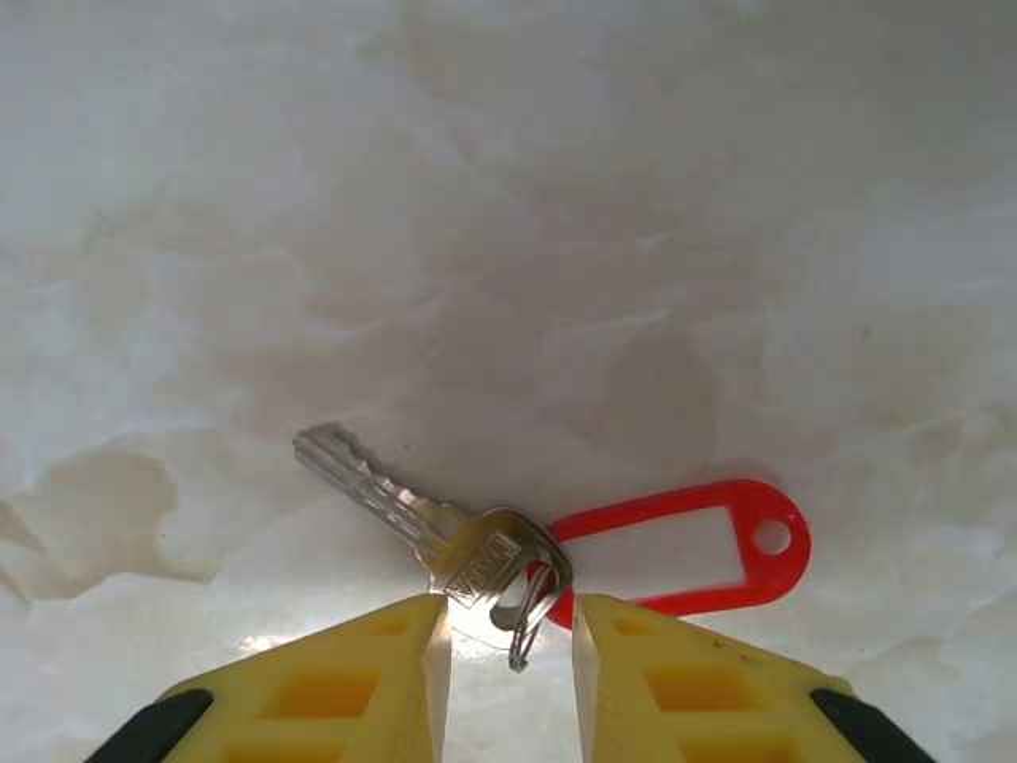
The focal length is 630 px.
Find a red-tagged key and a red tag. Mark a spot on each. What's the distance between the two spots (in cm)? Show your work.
Red-tagged key: at (417, 512), depth ≈ 11.1 cm
Red tag: at (687, 549), depth ≈ 11.1 cm
Offset in the image plane ≈ 4.9 cm
Depth offset = 11.1 - 11.1 = 0.0 cm
Total distance = √(offset in the image plane² + depth offset²) = √(4.9² + 0.0²) = 4.9 cm
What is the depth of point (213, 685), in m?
0.07
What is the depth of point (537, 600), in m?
0.11
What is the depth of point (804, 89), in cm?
9.9
